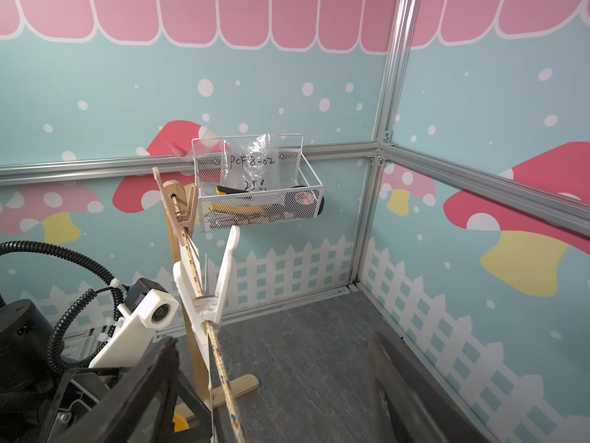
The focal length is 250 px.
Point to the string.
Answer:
(222, 376)

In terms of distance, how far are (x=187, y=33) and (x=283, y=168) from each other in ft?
1.028

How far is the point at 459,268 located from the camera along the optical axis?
572 millimetres

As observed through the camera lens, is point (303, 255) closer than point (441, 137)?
No

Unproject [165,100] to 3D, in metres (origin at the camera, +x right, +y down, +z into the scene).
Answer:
(-0.262, -0.227, 0.465)

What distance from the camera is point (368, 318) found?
740mm

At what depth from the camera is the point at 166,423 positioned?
84 mm

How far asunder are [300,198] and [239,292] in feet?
1.322

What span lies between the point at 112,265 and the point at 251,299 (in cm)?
39.9

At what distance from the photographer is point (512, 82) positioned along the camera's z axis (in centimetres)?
44.6

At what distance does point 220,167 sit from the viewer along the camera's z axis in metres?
0.537

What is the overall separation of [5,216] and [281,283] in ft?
2.226

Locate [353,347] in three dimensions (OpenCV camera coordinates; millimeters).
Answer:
(142, 296, 656)

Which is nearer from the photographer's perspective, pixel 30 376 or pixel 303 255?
pixel 30 376

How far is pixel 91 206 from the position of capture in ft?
1.601

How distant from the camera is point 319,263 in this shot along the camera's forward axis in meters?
0.833

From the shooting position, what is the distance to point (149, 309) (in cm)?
23.3

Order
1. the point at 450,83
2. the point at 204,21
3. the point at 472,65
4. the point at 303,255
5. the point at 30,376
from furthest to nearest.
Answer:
the point at 303,255
the point at 450,83
the point at 472,65
the point at 204,21
the point at 30,376

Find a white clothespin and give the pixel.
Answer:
(211, 308)
